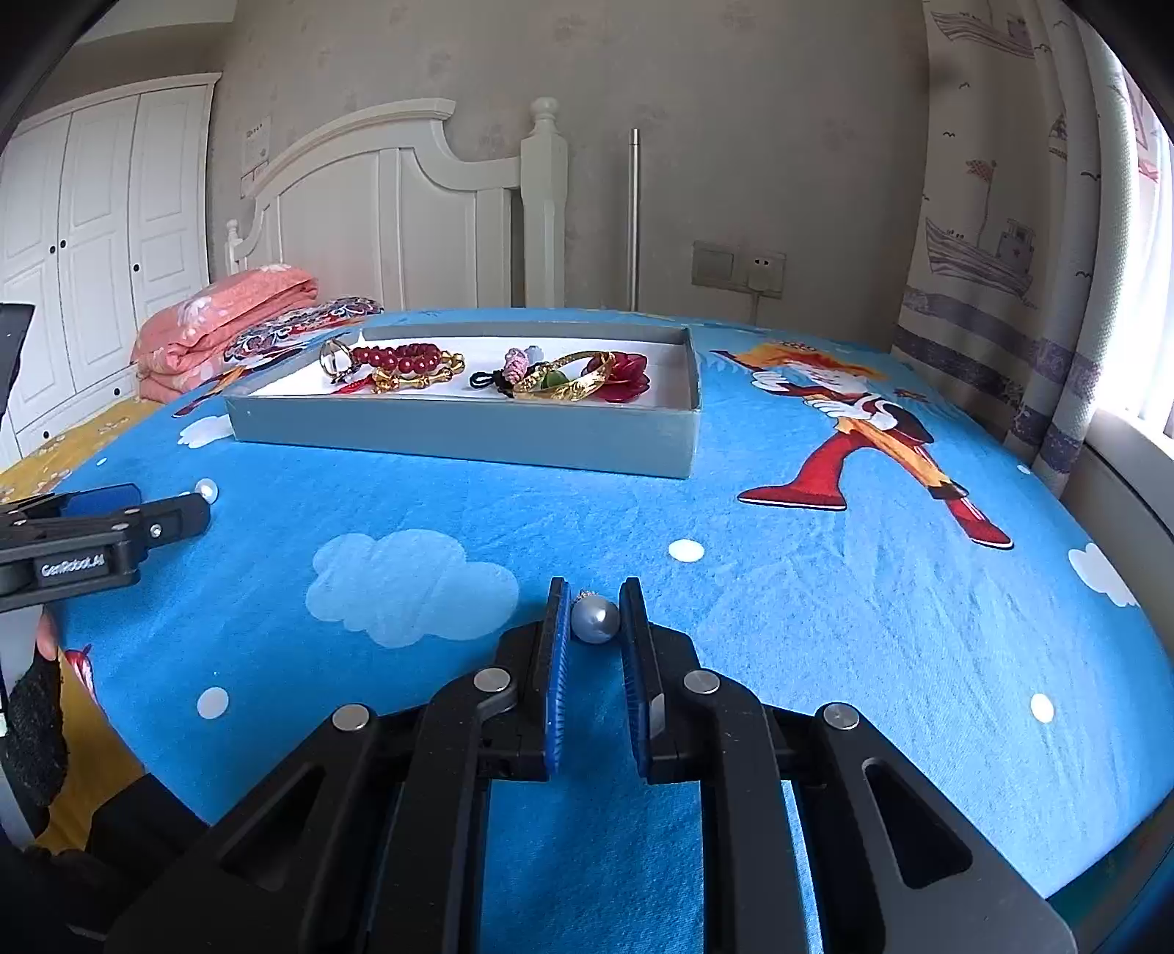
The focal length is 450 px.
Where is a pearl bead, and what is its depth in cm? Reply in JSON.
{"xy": [595, 621], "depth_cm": 11.8}
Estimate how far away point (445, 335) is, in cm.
35.8
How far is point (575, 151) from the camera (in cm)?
74.7
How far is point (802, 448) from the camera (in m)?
0.230
